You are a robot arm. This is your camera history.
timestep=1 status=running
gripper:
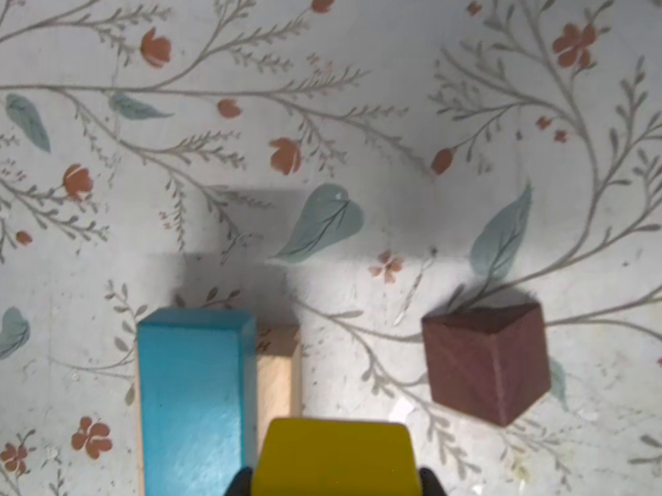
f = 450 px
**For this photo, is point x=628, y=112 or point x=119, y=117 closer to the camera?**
point x=628, y=112

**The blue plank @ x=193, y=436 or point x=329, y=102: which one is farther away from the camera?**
point x=329, y=102

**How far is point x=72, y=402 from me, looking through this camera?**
roughly 18.0cm

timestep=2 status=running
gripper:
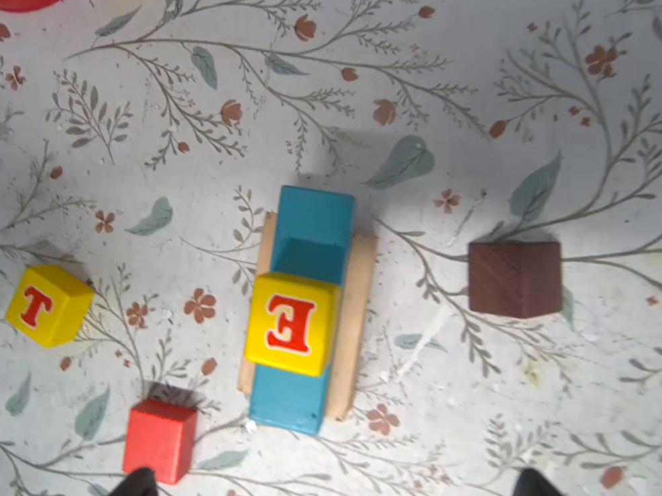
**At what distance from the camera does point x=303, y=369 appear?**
roughly 15.9cm

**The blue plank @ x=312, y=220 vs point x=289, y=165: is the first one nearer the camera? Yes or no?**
yes

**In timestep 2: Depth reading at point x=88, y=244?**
roughly 24.5cm

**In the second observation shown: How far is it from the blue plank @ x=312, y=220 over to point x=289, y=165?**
roughly 5.6cm

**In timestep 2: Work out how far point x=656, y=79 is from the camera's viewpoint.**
roughly 19.2cm

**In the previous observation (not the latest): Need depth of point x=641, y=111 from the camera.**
roughly 13.8cm

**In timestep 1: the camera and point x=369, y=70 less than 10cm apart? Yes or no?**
no

